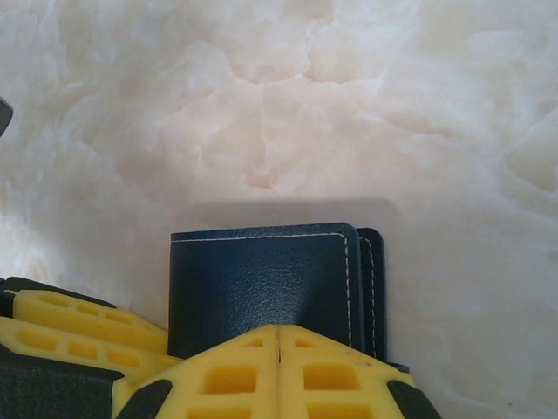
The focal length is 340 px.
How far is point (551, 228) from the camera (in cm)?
9.0
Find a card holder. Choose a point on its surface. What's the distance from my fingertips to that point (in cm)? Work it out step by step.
Where the fingertips would meet: pixel (281, 343), depth ≈ 9.3 cm
Card holder: pixel (242, 279), depth ≈ 11.0 cm
Forward = object depth − fingertip depth = 11.0 − 9.3 = 1.7 cm
Right of the fingertips ≈ -1.2 cm
Down from the fingertips ≈ -1.4 cm
Total distance = √(forward² + right² + down²) = √(1.7² + (-1.2)² + (-1.4)²) = 2.5 cm
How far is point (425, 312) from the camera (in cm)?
10.1
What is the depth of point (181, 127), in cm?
15.3
